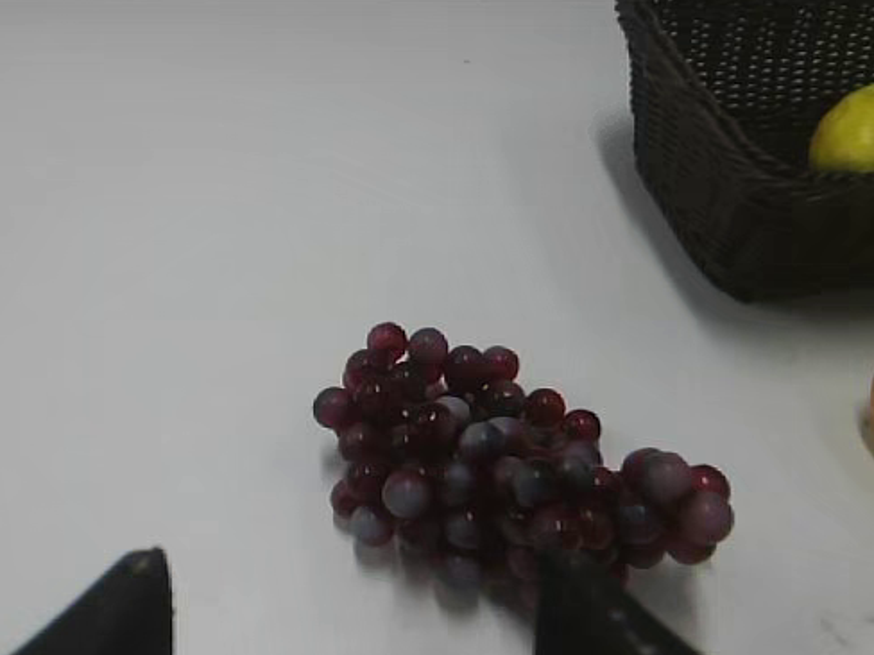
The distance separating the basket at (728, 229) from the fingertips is 389 mm.
